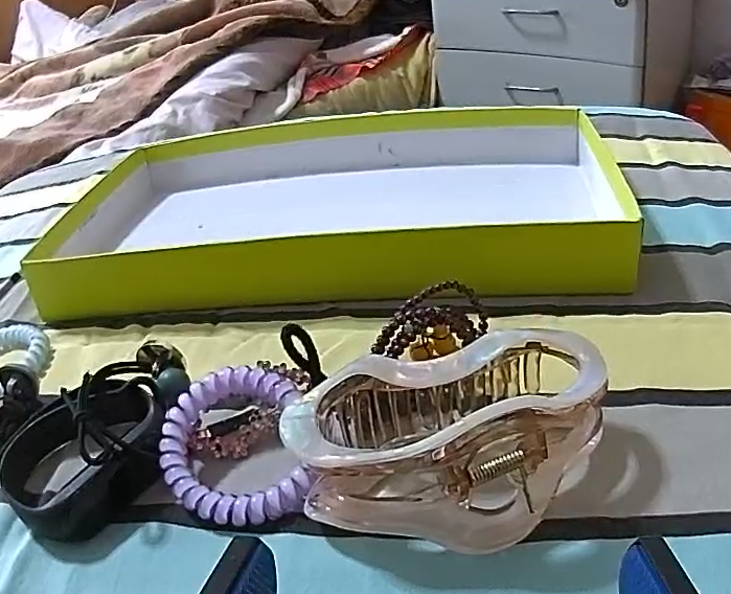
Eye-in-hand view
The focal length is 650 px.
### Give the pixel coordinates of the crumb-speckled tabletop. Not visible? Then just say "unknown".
unknown

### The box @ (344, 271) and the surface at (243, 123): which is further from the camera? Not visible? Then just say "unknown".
The surface at (243, 123) is further away.

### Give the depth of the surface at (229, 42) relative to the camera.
It's 95.4 cm away.

